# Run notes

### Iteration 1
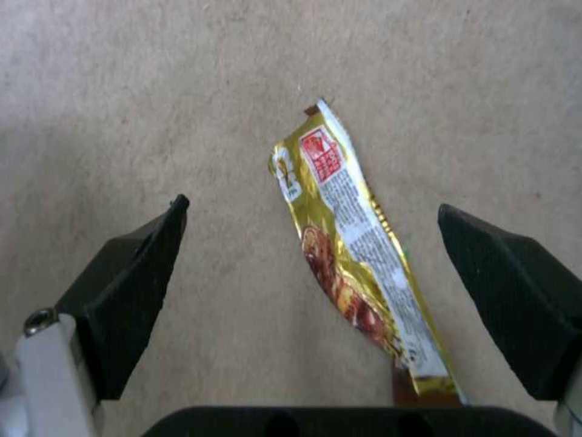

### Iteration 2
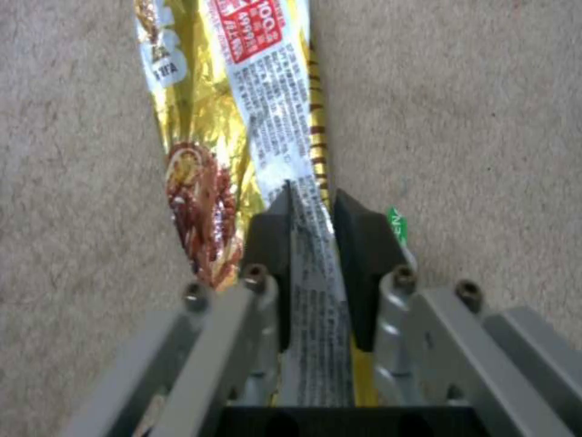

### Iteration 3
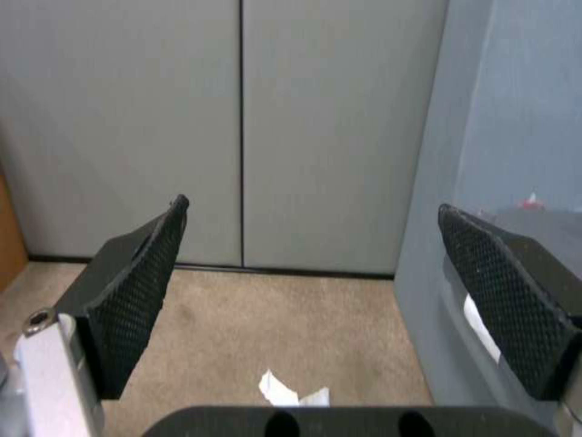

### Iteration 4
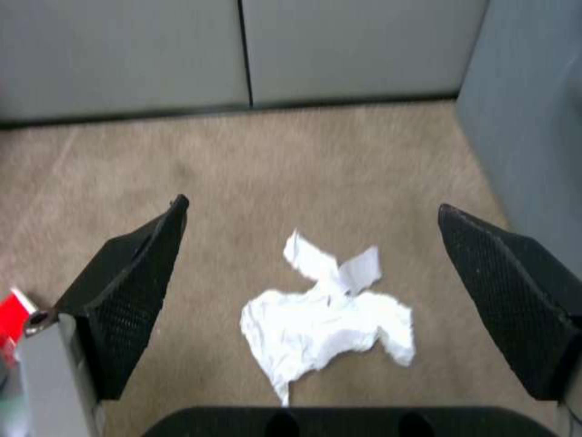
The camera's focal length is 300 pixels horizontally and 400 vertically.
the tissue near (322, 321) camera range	34.4 centimeters.
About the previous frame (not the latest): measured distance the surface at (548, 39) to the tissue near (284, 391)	60.6 centimeters.
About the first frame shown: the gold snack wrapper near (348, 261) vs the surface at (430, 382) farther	The gold snack wrapper near (348, 261).
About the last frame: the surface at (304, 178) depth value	49.6 centimeters.
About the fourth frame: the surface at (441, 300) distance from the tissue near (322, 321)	15.4 centimeters.
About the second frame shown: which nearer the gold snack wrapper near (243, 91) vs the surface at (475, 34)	The gold snack wrapper near (243, 91).
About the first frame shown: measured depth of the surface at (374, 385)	22.1 centimeters.
